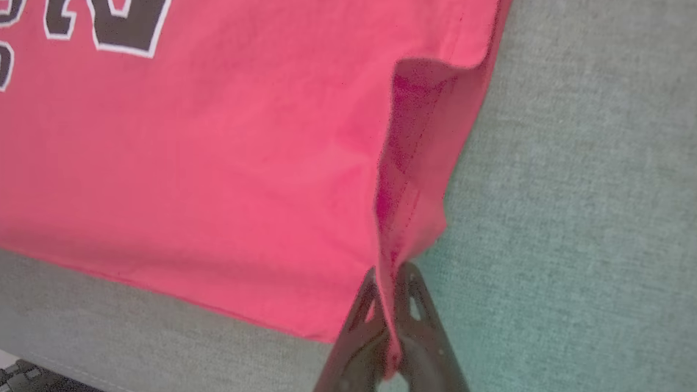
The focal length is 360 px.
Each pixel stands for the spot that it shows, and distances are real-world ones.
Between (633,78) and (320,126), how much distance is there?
11.6cm

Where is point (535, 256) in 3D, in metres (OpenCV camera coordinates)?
(0.069, 0.022, 0.125)

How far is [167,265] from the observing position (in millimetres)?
171

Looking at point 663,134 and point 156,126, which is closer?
point 663,134

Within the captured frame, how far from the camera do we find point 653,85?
0.12 m

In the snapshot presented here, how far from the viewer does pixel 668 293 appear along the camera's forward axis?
0.11 m

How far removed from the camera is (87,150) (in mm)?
187

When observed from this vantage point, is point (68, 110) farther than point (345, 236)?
Yes

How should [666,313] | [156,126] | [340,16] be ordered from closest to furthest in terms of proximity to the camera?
1. [666,313]
2. [340,16]
3. [156,126]

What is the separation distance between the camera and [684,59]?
120 millimetres

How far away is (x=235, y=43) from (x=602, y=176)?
0.509 ft

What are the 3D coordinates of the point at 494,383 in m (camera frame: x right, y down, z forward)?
(0.056, 0.072, 0.126)

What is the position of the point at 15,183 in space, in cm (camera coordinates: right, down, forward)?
(-16.8, -0.6, 19.8)

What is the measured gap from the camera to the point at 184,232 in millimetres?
166

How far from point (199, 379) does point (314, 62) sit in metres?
0.15

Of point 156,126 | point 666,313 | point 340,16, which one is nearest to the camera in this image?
point 666,313

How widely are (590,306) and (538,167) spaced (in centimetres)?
5.4

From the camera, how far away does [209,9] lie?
17.2cm

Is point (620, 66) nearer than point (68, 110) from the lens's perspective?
Yes

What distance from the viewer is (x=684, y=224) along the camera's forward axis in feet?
0.37

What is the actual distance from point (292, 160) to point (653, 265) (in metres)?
0.14

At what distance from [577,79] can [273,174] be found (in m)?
0.12

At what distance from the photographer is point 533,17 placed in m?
0.14
